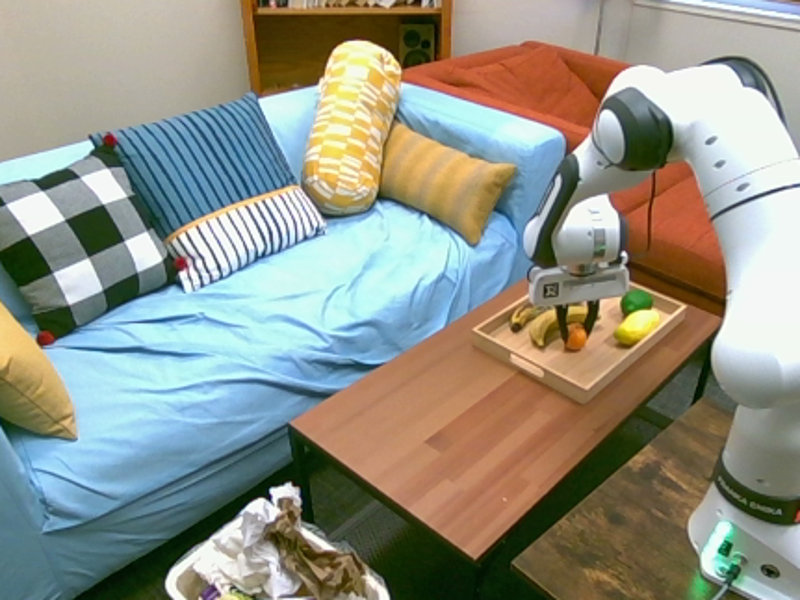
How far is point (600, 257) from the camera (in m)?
1.292
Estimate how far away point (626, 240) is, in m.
1.283
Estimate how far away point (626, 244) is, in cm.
128.7
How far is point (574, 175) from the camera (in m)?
1.135
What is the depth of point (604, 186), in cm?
112.5
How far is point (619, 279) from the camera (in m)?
1.457
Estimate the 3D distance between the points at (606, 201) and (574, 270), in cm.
15.4
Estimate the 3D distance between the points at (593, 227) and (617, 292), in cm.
24.0
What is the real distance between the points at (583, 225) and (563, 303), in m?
0.230
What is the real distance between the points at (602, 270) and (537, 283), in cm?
12.8
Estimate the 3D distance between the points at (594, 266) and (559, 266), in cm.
14.4
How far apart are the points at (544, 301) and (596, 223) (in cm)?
22.9
